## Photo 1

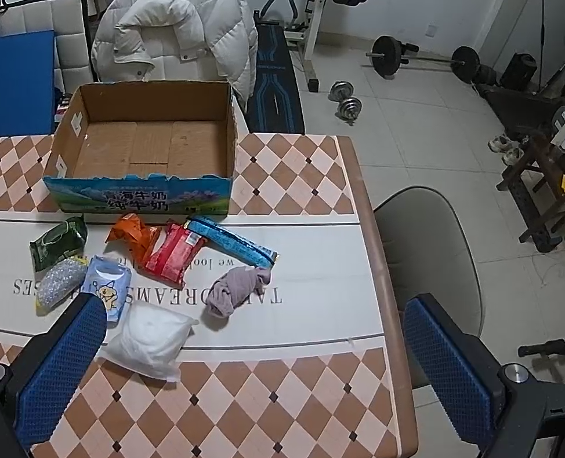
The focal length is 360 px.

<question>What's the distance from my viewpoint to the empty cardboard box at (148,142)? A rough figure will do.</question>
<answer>about 0.71m</answer>
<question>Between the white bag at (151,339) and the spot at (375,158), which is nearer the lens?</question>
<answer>the white bag at (151,339)</answer>
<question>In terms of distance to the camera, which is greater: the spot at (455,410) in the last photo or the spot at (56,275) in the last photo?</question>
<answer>the spot at (56,275) in the last photo</answer>
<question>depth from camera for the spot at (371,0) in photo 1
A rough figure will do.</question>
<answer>about 2.02m</answer>
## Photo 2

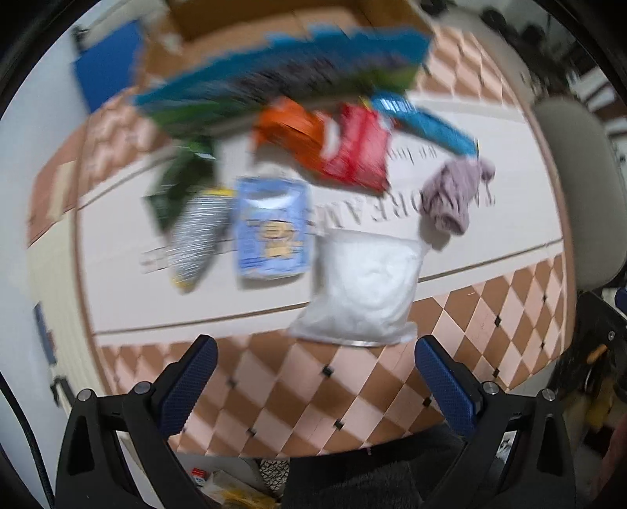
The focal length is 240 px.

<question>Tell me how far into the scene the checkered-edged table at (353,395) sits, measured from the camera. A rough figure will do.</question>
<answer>about 0.24m</answer>
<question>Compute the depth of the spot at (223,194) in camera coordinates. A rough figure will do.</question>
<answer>about 0.23m</answer>
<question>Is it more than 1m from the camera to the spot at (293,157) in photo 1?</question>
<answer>no</answer>
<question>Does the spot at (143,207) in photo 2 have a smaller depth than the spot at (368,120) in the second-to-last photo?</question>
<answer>yes</answer>
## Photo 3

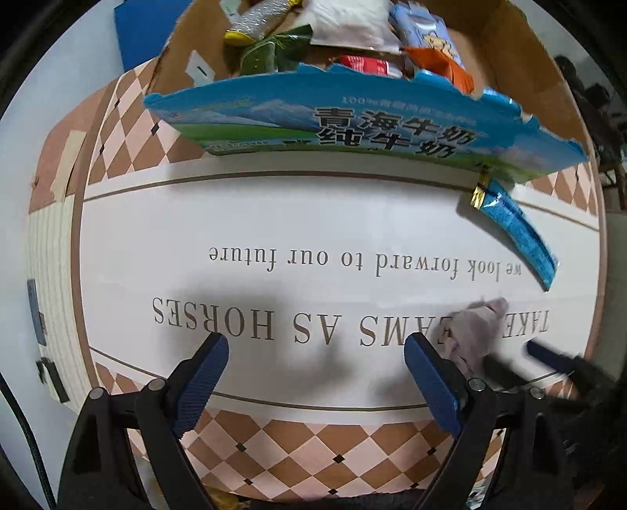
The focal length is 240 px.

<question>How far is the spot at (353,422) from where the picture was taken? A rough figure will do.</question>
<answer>about 0.22m</answer>
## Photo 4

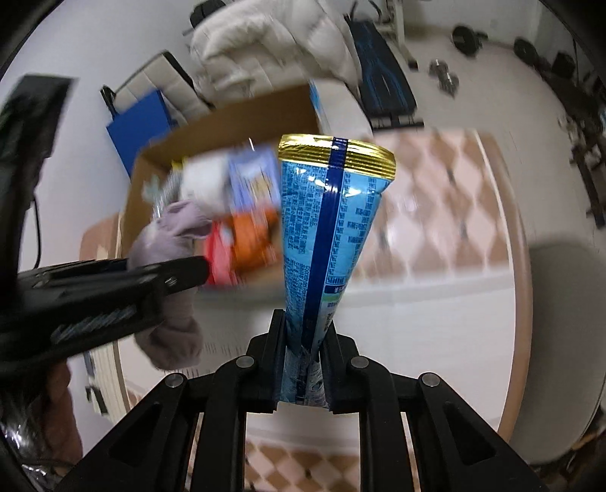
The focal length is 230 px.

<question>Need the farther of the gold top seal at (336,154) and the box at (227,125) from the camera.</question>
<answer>the box</answer>
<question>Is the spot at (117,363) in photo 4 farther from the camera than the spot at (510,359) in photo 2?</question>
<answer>yes</answer>
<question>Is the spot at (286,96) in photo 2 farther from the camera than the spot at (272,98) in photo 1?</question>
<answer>no</answer>
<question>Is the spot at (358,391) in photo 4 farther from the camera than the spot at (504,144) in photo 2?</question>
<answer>no</answer>
